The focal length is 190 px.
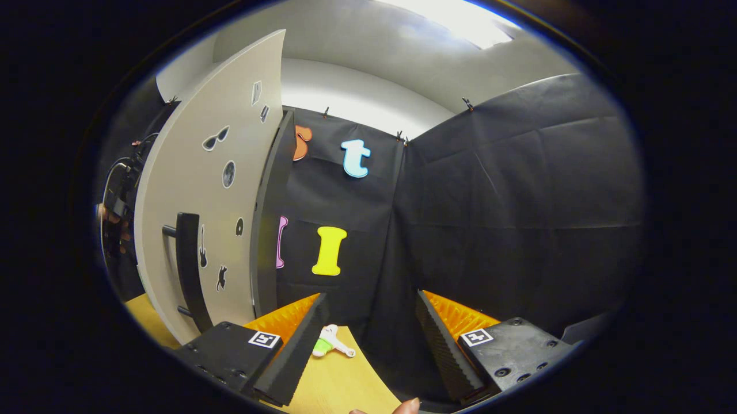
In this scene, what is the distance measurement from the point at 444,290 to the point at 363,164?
0.95 m

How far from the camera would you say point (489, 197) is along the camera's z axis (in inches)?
25.33

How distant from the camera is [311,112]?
99.2 cm

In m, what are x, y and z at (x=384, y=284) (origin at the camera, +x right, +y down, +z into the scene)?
(0.100, 0.538, 1.120)

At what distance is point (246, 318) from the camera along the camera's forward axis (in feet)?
0.93

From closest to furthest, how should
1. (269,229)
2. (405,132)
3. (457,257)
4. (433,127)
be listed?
1. (269,229)
2. (457,257)
3. (433,127)
4. (405,132)

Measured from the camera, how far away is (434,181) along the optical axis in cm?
96.3

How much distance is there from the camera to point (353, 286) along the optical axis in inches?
42.44

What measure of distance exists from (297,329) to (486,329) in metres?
0.11

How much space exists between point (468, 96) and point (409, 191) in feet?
5.81

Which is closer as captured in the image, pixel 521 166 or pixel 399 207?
pixel 521 166

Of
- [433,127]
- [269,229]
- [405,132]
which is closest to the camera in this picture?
[269,229]

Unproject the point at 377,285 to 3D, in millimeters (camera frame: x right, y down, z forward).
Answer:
(53, 569, 1165)

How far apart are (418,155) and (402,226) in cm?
53.8

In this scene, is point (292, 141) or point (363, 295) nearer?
point (292, 141)

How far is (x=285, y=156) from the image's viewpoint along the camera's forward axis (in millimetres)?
565

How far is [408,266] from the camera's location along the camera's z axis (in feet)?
3.24

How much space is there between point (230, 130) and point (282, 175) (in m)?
0.43

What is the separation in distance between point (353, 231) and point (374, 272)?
352mm

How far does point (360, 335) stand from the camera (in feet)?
3.54

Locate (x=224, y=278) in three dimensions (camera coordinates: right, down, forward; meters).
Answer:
(-0.236, 0.124, 0.213)

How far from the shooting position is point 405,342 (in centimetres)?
82.5

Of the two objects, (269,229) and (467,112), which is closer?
(269,229)
